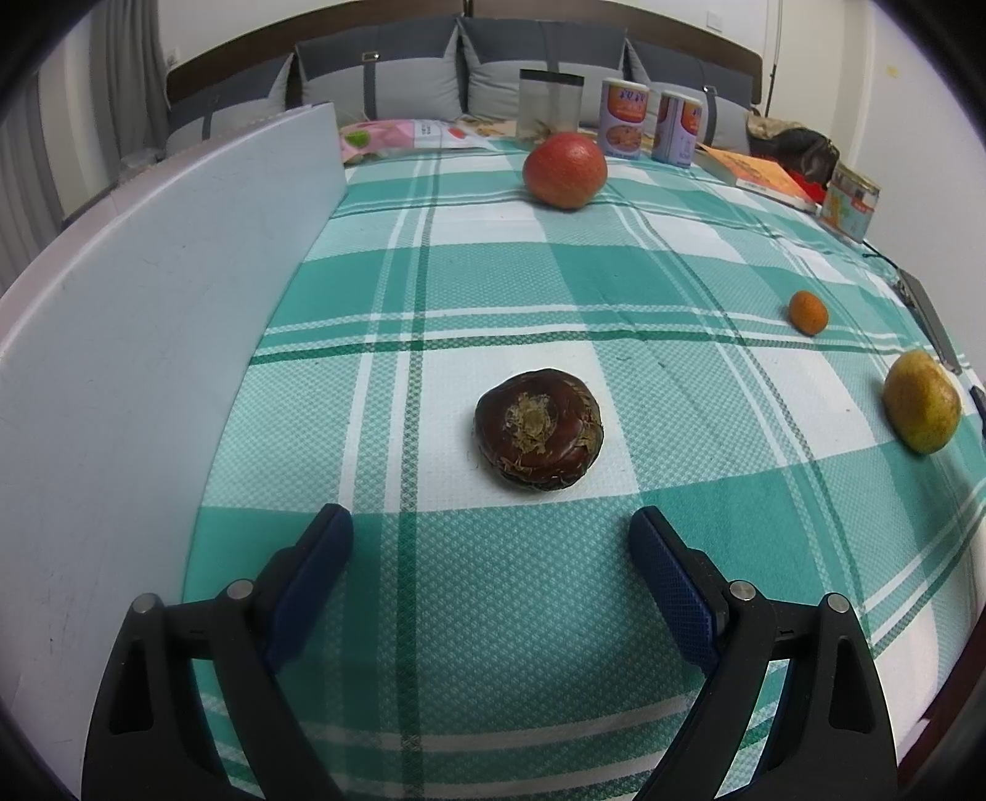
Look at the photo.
<question>teleop here, will the dark brown round fruit seen at <539, 426> fit between the pads at 0.8 inches open?</question>
<answer>nope</answer>
<question>Depth of the red apple seen at <566, 168> from the viewer? (Unit: inches)</question>
<answer>approximately 9.3 inches</answer>
<question>Quick one: the small orange or the green checked cloth, which is farther out from the camera?</question>
<answer>the small orange</answer>
